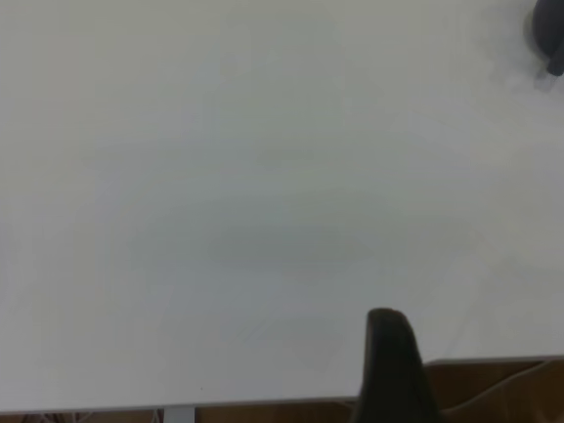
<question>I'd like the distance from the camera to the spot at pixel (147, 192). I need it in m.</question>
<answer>0.523</answer>
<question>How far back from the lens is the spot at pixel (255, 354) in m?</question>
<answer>0.463</answer>
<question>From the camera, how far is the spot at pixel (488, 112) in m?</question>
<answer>0.547</answer>
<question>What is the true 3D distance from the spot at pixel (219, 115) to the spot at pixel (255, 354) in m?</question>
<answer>0.222</answer>
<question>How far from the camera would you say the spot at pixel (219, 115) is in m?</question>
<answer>0.554</answer>
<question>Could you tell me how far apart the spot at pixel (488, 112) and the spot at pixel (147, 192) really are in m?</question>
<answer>0.315</answer>
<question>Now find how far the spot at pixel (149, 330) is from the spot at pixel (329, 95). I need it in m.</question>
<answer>0.267</answer>
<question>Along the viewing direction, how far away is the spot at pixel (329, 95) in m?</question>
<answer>0.560</answer>
